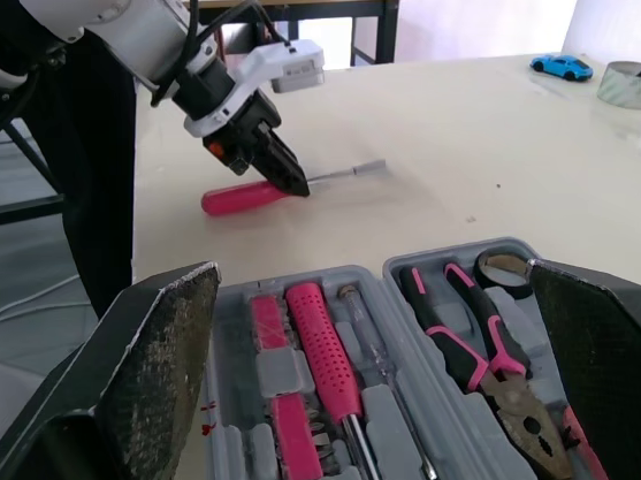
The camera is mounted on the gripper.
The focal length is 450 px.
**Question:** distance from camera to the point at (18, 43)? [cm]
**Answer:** 28.4 centimeters

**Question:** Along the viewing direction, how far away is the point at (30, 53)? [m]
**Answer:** 0.292 meters

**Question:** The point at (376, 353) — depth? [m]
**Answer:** 0.266 meters

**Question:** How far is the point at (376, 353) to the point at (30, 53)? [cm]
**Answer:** 29.4 centimeters

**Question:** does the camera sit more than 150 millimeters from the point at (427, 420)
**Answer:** Yep

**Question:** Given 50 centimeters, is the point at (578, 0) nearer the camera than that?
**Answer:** Nope

